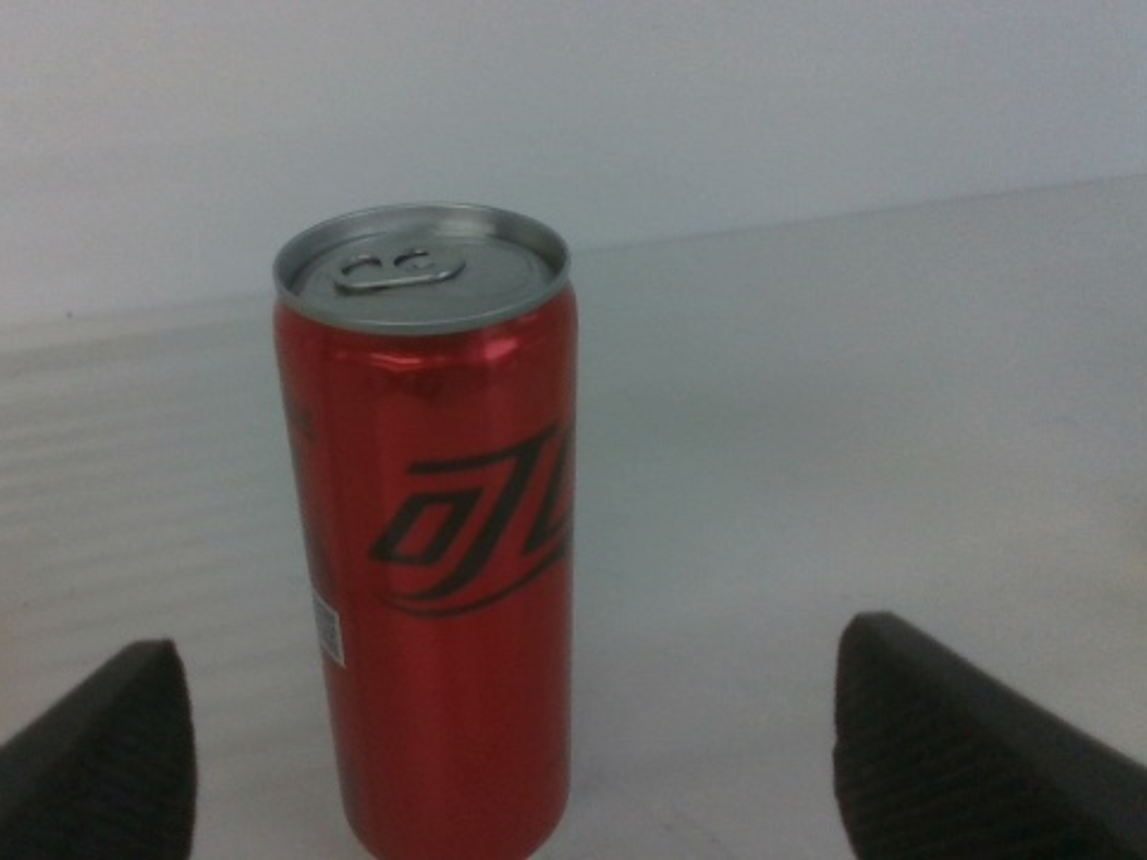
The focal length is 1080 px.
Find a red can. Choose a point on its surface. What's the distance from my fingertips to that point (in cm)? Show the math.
Where the fingertips would meet: at (518, 712), depth: about 11.9 cm
Red can: at (431, 526), depth: about 18.9 cm
Forward = object depth - fingertip depth = 18.9 - 11.9 = 7.0 cm
Right of the fingertips: about -1.3 cm
Down from the fingertips: about -1.4 cm
Straight-line distance = sqrt(forward^2 + right^2 + down^2) = sqrt(7.0^2 + (-1.3)^2 + (-1.4)^2) = 7.3 cm
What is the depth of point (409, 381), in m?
0.172
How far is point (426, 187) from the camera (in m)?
0.529
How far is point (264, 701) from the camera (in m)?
0.308
